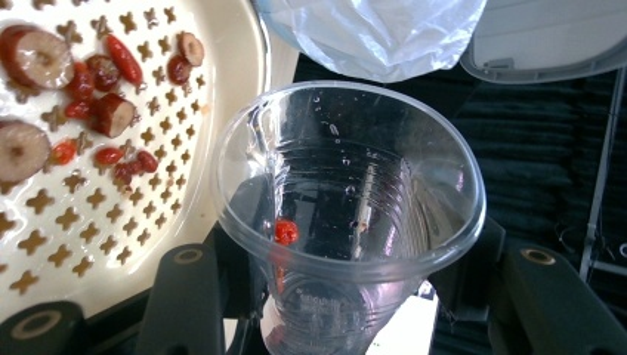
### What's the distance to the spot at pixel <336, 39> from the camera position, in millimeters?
297 mm

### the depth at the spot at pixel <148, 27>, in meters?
0.120 m

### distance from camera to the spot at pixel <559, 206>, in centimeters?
192.0 cm

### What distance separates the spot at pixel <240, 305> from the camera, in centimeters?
7.7 cm

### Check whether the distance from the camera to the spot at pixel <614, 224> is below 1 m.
no

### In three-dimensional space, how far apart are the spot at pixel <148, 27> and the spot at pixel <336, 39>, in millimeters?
208 mm

